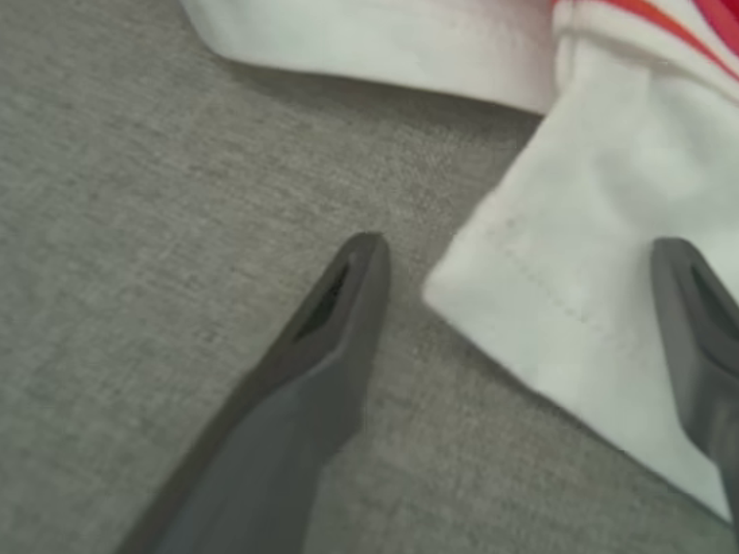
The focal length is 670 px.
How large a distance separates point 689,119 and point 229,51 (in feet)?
0.256

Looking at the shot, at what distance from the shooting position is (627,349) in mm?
96

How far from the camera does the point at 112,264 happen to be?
10.8cm

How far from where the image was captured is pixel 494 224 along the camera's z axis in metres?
0.094

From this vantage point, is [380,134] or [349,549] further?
[380,134]

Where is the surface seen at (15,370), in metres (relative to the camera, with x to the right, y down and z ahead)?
(-0.048, 0.012, 0.103)

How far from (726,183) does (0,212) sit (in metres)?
0.114

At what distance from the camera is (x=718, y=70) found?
9.5cm

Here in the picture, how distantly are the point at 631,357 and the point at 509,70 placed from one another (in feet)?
0.171

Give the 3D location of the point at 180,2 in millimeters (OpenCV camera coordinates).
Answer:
(-36, -53, 131)

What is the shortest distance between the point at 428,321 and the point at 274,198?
0.032 meters

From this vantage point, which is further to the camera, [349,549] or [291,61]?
[291,61]

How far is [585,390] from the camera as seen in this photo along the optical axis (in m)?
0.095

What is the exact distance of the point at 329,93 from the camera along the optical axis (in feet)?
0.394

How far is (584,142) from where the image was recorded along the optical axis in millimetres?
96

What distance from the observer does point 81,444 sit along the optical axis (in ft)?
0.321

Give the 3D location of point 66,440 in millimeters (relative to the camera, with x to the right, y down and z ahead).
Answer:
(-39, 21, 98)

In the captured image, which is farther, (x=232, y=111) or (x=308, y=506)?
(x=232, y=111)

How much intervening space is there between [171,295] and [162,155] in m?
0.025

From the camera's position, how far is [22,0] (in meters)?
0.133

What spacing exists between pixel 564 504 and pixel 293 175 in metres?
0.065
